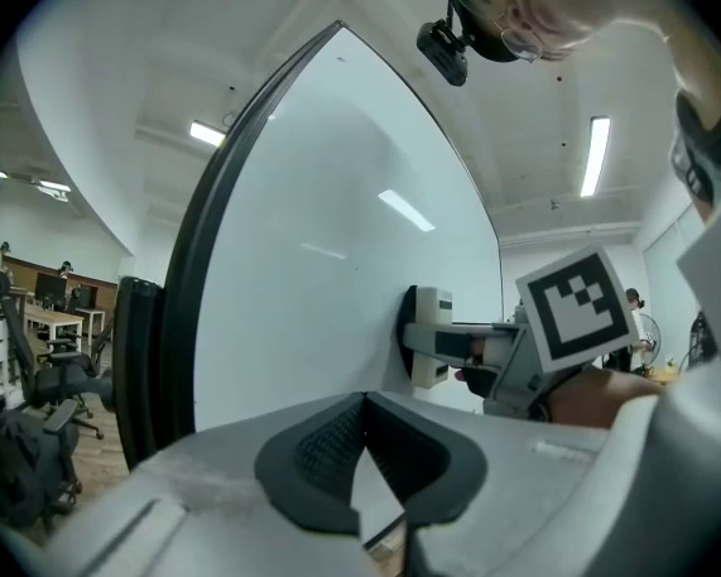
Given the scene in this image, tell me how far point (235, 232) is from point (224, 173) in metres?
0.044

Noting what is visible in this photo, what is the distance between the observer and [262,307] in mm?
121

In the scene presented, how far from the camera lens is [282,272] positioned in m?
0.134

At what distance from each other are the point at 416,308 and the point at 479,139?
10.424ft

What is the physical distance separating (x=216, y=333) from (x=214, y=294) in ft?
0.080

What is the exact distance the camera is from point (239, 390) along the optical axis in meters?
0.103

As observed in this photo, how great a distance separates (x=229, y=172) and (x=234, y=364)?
13.1cm

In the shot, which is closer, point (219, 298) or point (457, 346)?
point (219, 298)

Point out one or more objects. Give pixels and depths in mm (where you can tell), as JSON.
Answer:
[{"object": "eraser", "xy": [432, 306], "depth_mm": 208}, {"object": "board", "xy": [317, 258]}]

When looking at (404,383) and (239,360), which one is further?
(404,383)

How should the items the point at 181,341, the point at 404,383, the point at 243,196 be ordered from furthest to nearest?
the point at 404,383 → the point at 243,196 → the point at 181,341

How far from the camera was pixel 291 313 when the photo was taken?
0.448ft

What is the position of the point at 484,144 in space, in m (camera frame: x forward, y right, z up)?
(2.054, 1.751, 2.034)

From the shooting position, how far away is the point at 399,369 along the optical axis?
0.227 meters

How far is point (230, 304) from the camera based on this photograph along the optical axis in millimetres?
106

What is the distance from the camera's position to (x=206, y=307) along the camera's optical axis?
95 mm

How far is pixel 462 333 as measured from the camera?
0.510 ft

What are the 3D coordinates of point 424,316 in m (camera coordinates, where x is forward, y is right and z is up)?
(0.210, 0.073, -0.032)
